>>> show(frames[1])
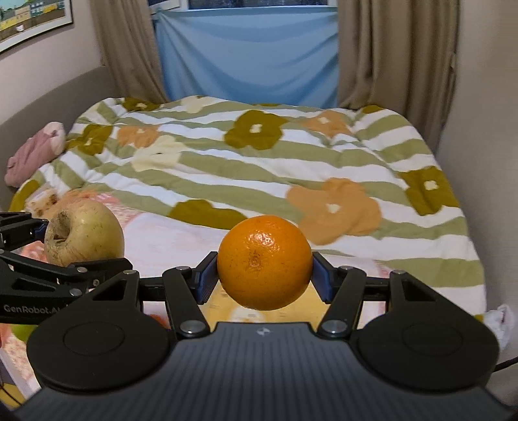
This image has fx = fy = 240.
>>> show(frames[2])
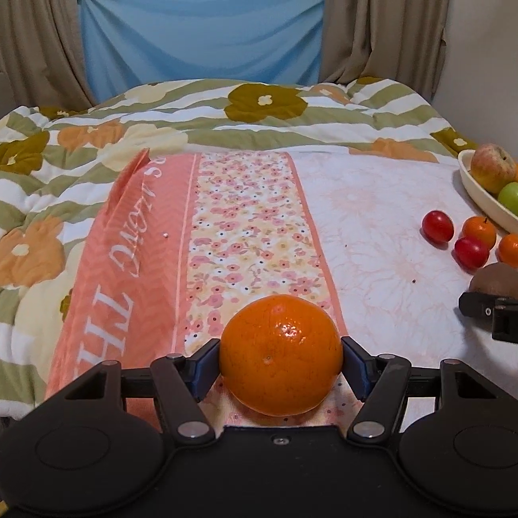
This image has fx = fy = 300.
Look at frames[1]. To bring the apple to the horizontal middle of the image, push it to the right.
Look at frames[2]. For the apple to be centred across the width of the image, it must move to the left.
